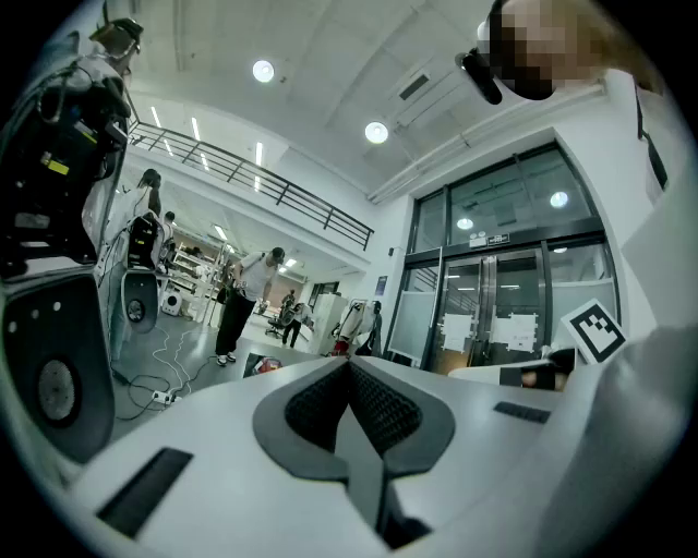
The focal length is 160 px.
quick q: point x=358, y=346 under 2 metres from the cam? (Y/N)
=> N
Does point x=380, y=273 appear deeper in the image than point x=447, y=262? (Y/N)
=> Y
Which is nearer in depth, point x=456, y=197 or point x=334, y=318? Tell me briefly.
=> Of point x=456, y=197 and point x=334, y=318, the lower depth value goes to point x=456, y=197.
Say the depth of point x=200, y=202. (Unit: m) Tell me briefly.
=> Measured from the camera, point x=200, y=202 is 2.87 metres away.
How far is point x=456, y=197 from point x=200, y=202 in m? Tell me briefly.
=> Point x=200, y=202 lies at a distance from point x=456, y=197 of about 5.83 metres.
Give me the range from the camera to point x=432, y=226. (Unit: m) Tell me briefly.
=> The distance from the camera to point x=432, y=226 is 3.56 metres.
